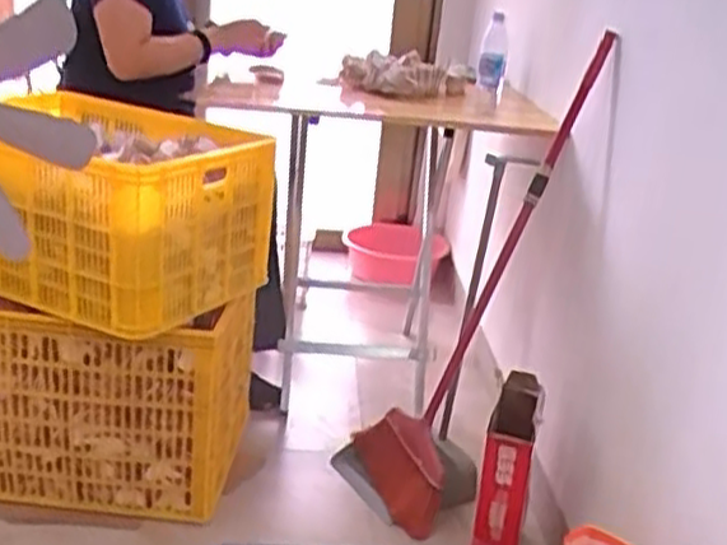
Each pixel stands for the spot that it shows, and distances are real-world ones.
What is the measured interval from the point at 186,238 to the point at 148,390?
0.955 ft

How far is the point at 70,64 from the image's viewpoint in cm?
198.5

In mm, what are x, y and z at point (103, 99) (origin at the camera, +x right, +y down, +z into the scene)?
(-487, -324, 1666)

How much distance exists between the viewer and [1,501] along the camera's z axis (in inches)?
66.20

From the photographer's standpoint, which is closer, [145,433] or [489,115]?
[145,433]

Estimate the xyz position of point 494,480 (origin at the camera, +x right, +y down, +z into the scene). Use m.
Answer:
(0.255, 0.404, 1.715)

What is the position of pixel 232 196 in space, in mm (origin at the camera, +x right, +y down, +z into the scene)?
(-237, -137, 1600)

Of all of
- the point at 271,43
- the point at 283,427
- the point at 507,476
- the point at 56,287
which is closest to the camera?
the point at 56,287

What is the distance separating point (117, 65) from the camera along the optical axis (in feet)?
5.769

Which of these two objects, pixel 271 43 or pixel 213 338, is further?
pixel 271 43

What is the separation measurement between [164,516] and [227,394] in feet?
0.868

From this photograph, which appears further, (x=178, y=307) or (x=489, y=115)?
(x=489, y=115)

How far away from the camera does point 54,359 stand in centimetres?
159.5

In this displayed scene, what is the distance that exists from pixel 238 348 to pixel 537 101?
121.5cm

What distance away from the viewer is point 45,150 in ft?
3.404

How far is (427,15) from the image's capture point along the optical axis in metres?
2.870

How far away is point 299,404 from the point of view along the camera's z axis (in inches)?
92.22

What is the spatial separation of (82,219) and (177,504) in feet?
2.075

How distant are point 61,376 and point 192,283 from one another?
289 millimetres

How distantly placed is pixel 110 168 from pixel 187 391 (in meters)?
0.456

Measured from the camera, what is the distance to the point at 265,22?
209.1cm

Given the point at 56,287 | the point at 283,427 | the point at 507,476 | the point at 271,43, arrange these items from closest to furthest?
1. the point at 56,287
2. the point at 507,476
3. the point at 271,43
4. the point at 283,427

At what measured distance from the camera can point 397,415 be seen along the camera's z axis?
2041mm
